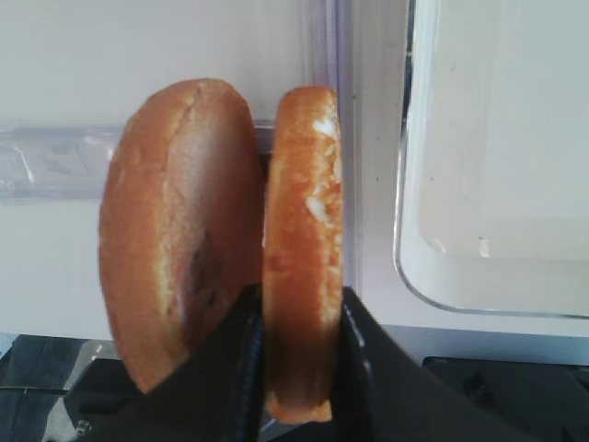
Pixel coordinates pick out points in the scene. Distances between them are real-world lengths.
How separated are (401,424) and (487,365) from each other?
1.651 feet

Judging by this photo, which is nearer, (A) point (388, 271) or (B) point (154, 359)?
(B) point (154, 359)

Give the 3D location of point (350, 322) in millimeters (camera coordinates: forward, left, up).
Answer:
(95, -11, -26)

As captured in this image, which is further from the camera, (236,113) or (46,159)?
(46,159)

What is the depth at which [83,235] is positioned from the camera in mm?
223

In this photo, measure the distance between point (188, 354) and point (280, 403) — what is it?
2.5cm

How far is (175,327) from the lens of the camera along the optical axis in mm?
104

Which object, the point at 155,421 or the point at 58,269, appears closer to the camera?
the point at 155,421

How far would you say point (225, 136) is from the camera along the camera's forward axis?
0.135m

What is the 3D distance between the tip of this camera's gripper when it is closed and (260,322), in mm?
25

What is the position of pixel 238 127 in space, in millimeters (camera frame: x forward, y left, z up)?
(147, 19, 24)

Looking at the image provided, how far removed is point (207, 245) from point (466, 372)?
44.9 centimetres

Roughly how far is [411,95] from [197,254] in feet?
0.295

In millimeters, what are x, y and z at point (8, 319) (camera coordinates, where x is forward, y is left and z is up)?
(265, 167, -69)

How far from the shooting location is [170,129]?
4.23 inches

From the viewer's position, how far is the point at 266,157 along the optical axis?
0.588 ft

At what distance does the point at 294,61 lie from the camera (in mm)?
166

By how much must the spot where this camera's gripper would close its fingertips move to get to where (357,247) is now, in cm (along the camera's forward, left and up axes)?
(8.5, -2.7, 0.7)

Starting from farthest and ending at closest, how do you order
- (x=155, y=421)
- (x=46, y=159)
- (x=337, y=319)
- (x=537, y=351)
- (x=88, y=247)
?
(x=537, y=351) > (x=88, y=247) > (x=46, y=159) > (x=337, y=319) > (x=155, y=421)

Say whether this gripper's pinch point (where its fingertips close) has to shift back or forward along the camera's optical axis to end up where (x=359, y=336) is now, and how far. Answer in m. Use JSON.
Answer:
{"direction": "back", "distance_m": 0.032}

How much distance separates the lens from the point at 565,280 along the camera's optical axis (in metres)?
0.187

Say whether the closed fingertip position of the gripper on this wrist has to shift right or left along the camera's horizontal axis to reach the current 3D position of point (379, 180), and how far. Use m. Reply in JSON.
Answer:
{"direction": "right", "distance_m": 0.034}

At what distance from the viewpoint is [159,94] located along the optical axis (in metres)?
0.121

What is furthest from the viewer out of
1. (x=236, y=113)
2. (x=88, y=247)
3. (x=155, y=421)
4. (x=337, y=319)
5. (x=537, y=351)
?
(x=537, y=351)

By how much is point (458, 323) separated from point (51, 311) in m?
0.219

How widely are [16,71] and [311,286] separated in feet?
0.544

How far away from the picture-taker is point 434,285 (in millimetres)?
186
